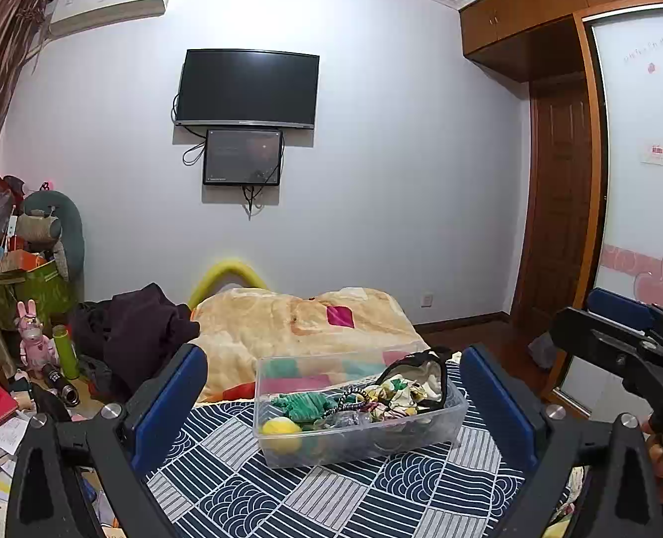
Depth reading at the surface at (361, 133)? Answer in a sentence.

From the viewpoint of this photo, the surface at (361, 133) is 1.60 metres away.

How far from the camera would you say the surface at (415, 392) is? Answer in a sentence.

From where the picture was taken, the surface at (415, 392) is about 0.34 metres away.

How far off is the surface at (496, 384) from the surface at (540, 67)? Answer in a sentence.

Going straight from the surface at (540, 67) to the surface at (496, 384) covers 2.47 metres.

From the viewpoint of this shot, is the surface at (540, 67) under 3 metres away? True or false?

True

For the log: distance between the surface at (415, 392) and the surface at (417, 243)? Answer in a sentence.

The surface at (415, 392) and the surface at (417, 243) are 1.65 metres apart.

